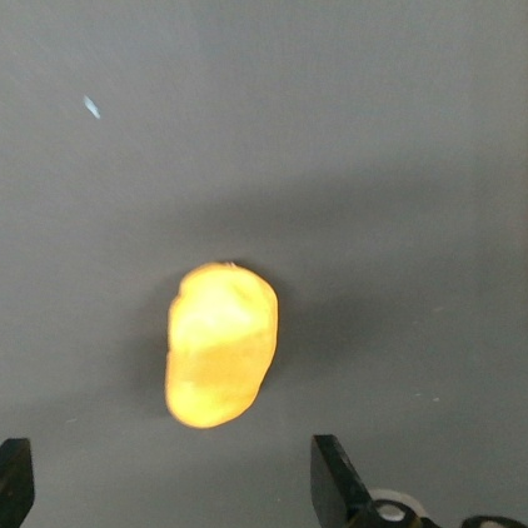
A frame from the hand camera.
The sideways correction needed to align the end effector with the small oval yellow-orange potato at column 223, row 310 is 0.8 inches right.
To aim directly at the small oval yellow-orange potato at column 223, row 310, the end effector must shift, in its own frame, up.
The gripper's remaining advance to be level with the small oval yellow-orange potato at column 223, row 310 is 3.3 inches.
